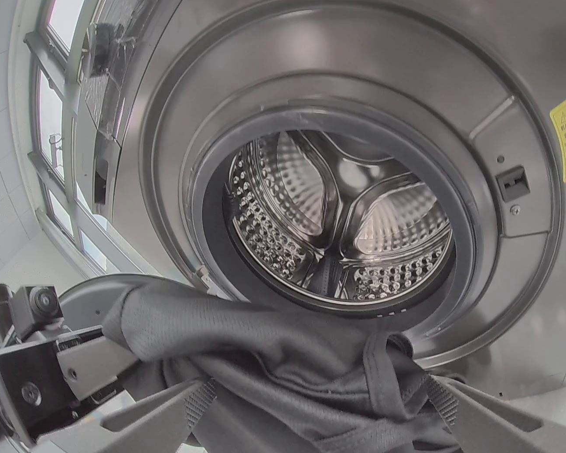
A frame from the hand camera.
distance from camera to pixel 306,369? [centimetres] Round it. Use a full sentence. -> In camera coordinates, pixel 306,369 has a depth of 8 cm.
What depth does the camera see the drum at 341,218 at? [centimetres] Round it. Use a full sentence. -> From where the picture was taken, the drum at 341,218 is about 52 cm away.
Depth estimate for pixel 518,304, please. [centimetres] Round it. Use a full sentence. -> In this image, the depth of pixel 518,304 is roughly 14 cm.
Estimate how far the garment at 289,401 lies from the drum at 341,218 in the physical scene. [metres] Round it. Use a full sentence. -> A string stretched from the drum at 341,218 to the garment at 289,401 would measure 0.48 m.
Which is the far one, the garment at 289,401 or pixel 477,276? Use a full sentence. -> Of the garment at 289,401 and pixel 477,276, the one farther from the camera is pixel 477,276.
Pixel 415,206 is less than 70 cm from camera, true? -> Yes
